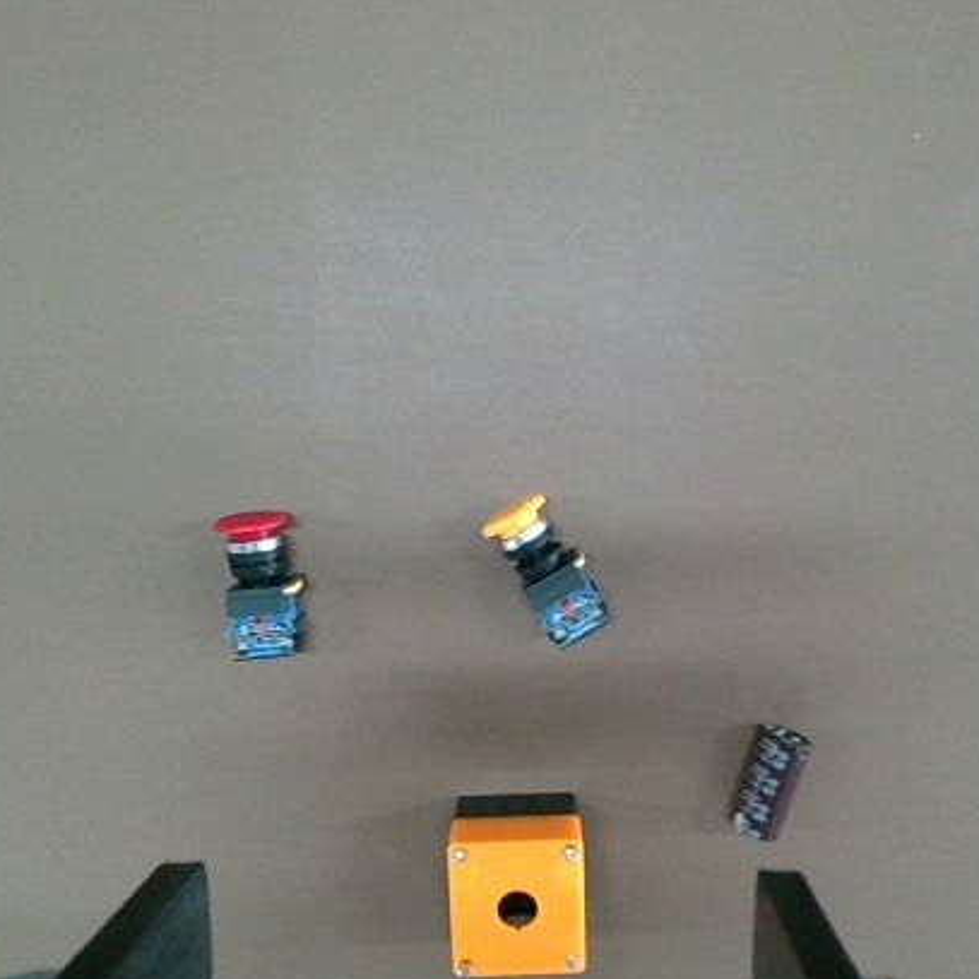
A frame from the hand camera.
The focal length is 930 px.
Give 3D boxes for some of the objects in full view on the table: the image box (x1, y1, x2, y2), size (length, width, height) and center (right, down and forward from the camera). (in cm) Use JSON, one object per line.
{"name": "yellow push button switch", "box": [447, 794, 587, 977], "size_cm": [8.1, 7.2, 6.2], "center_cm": [1.5, 21.8, 51.1]}

